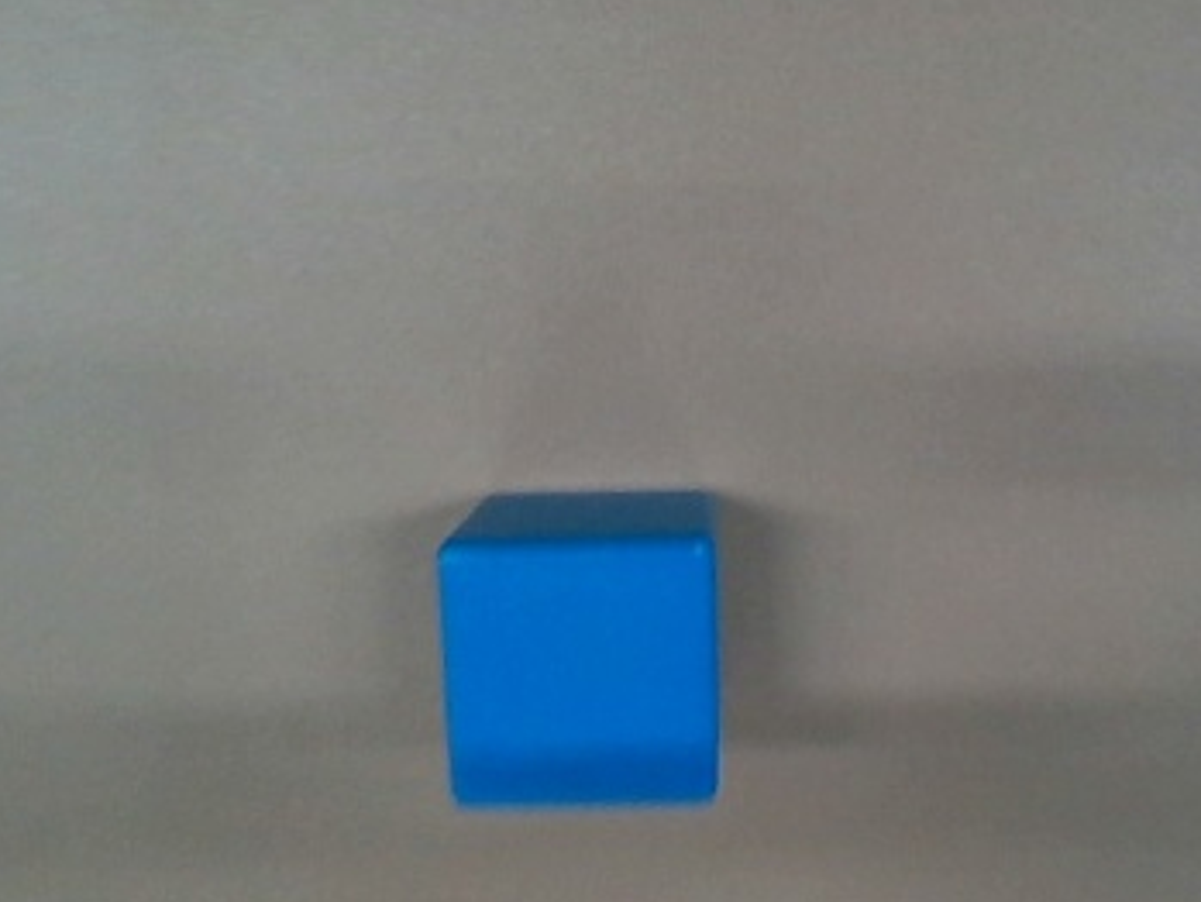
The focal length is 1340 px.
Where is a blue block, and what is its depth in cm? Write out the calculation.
Location: (579, 652)
Endpoints: (579, 494), (579, 807)
Apparent size = 807 - 494 = 313 px
Actual size: about 6.0 cm
Distance from the camera = focal length * actual size / apparent size = 1340 * 6.0 / 313 = 25.7 cm
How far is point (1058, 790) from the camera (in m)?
0.297
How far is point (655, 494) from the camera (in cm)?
27.8
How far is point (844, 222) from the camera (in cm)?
27.3
